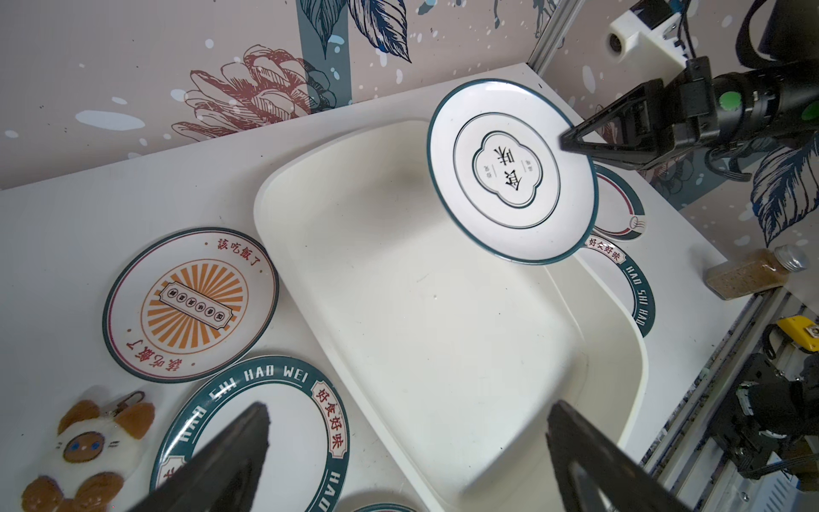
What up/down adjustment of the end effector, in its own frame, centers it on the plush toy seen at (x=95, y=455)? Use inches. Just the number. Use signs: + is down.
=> 7.0
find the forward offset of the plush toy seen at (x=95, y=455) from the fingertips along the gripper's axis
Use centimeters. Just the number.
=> 9.3
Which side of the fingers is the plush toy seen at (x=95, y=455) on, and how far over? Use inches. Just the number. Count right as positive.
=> -10.8
